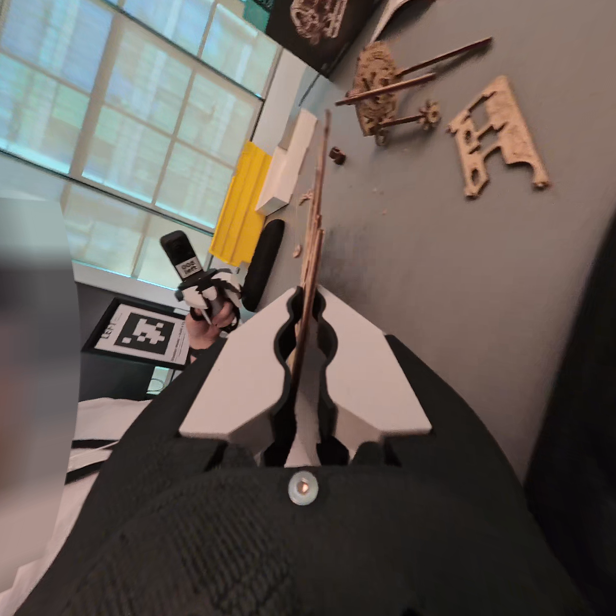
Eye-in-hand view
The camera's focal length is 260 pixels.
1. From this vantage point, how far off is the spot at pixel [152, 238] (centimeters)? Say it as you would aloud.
two hundred seventy-five centimetres
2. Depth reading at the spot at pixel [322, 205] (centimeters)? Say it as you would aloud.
thirty-three centimetres
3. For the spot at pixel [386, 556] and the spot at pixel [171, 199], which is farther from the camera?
the spot at pixel [171, 199]
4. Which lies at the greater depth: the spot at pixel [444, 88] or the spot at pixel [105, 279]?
the spot at pixel [105, 279]
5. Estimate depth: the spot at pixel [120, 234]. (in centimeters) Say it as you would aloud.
two hundred sixty-five centimetres
